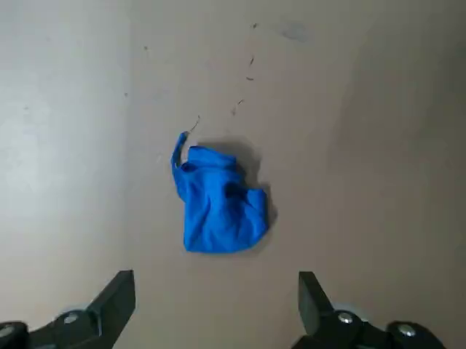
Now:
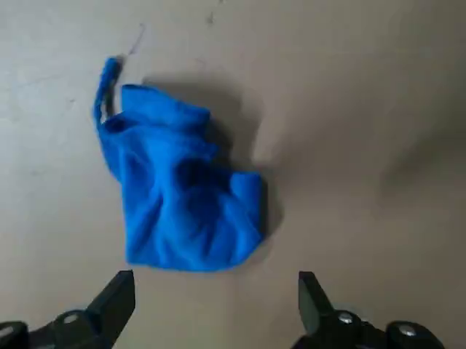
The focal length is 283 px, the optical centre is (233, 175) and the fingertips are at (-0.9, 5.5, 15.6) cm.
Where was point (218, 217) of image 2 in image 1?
[241, 216]
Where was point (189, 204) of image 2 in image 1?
[226, 208]
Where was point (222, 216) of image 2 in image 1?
[243, 215]
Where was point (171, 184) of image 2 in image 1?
[216, 198]
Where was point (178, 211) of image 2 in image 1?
[220, 213]
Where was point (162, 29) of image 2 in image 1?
[208, 117]
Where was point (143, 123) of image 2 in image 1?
[202, 165]
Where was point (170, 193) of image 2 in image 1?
[216, 203]
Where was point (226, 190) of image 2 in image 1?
[245, 200]
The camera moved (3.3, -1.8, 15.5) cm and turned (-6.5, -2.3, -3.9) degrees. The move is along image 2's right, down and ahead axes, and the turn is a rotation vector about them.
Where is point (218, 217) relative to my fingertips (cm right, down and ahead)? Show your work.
In image 1: (241, 216)
Lens distortion: small
Without the rotation = (241, 216) rotated by (6.5, 2.3, 3.9) degrees = (251, 185)
Parallax in x = 251 − 218 = 33 px
Pixels from centre = 251 − 233 = 18 px
Depth = (focal length × move right − pixels from centre × move ahead) / parallax = (283 × 3.3 − 18 × 15.5) / 33 = (933.9 − 279) / 33 = 654.9 / 33 = 19.8 cm
Right of the camera = (x − centre x) × depth / focal length = (218 − 233) × 19.8 / 283 = -1.0 cm
Down from the camera = (y − centre y) × depth / focal length = (217 − 175) × 19.8 / 283 = 2.9 cm
From the fingertips = (right, down, depth) − fingertips = (-1.0, 2.9, 19.8) − (-0.9, 5.5, 15.6) = (-0.1, -2.6, 4.2) cm
Is that point where the fingertips would close? no
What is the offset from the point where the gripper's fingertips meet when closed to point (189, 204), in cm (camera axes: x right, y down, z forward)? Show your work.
In image 1: (226, 208)
Lens distortion: small
Without the rotation = (226, 208) rotated by (6.5, 2.3, 3.9) degrees = (236, 176)
Parallax in x = 236 − 189 = 47 px
Pixels from centre = 236 − 233 = 3 px
Depth = (focal length × move right − pixels from centre × move ahead) / parallax = (283 × 3.3 − 3 × 15.5) / 47 = (933.9 − 46.5) / 47 = 887.4 / 47 = 18.9 cm
Right of the camera = (x − centre x) × depth / focal length = (189 − 233) × 18.9 / 283 = -2.9 cm
Down from the camera = (y − centre y) × depth / focal length = (204 − 175) × 18.9 / 283 = 1.9 cm
From the fingertips = (right, down, depth) − fingertips = (-2.9, 1.9, 18.9) − (-0.9, 5.5, 15.6) = (-2.0, -3.6, 3.3) cm
Is that point where the fingertips would close? no
